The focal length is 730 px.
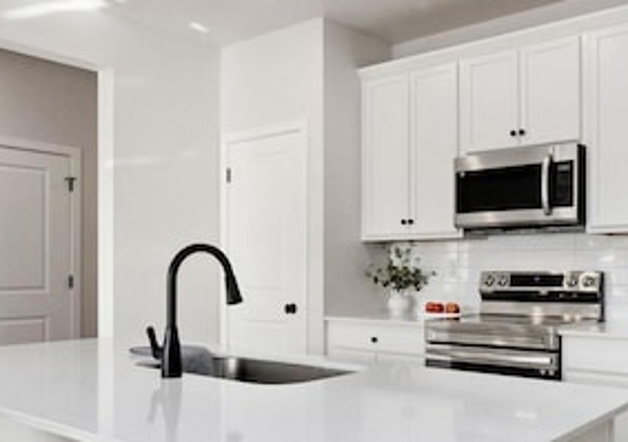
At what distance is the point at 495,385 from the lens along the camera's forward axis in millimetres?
1817

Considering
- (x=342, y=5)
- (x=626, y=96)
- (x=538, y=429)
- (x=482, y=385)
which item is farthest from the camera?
(x=342, y=5)

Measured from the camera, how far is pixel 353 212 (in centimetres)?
462

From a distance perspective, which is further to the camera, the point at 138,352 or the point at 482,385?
the point at 138,352

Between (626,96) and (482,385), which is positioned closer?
(482,385)

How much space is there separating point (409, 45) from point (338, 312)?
1828 millimetres

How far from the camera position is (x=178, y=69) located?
4916mm

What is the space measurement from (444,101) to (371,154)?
62 centimetres

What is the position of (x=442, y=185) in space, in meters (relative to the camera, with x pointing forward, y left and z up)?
(4.16, -0.74, 0.20)

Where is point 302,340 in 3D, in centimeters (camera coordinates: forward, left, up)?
(446, 6, -73)

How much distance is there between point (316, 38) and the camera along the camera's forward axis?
454 centimetres

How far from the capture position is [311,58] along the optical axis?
4.57 m

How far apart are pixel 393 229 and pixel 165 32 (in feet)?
6.02

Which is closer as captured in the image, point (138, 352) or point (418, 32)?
point (138, 352)

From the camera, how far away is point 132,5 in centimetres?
449

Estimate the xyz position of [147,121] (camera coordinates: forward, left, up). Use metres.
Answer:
(4.71, 0.96, 0.58)

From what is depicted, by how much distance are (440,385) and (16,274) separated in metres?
4.13

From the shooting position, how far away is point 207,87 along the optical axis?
16.7 ft

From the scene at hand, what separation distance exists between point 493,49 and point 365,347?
179cm

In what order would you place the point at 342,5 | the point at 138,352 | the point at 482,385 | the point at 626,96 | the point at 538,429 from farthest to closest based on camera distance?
the point at 342,5, the point at 626,96, the point at 138,352, the point at 482,385, the point at 538,429

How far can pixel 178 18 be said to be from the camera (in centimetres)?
466

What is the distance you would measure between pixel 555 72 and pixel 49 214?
11.8ft

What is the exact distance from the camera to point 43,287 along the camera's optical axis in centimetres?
542
